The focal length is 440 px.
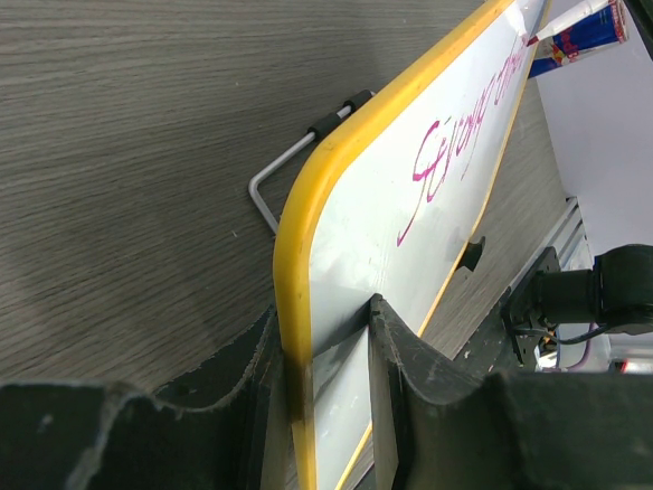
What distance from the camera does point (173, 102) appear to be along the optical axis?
216mm

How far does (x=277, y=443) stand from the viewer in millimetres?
95

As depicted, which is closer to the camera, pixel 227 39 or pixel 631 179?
pixel 227 39

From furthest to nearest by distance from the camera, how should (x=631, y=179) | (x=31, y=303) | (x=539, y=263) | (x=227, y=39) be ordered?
(x=631, y=179), (x=539, y=263), (x=227, y=39), (x=31, y=303)

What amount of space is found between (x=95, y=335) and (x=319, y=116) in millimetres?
189

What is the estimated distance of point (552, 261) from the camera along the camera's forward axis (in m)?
0.575

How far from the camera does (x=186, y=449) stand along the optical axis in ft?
0.154

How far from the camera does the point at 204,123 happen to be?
22.7 cm

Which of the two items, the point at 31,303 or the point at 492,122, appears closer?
the point at 31,303

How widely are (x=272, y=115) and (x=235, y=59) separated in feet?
0.118

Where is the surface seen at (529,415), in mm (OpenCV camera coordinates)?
(15, 13, 32)

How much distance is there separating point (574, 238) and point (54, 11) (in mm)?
742

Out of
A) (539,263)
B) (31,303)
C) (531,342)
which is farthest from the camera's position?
(539,263)

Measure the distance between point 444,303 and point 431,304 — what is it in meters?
0.078

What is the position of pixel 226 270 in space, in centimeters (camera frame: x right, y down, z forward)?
(-5.1, 1.3, 22.4)

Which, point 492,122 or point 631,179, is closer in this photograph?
point 492,122

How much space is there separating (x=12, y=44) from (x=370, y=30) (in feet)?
0.845

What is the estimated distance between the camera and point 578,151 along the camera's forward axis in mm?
698

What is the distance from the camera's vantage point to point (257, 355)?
0.307ft

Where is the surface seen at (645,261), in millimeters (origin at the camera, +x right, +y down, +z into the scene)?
(320, 16, 427)

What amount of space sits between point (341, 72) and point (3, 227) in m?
0.235

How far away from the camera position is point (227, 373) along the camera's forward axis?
0.084 m

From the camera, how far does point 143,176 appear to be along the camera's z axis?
0.654ft
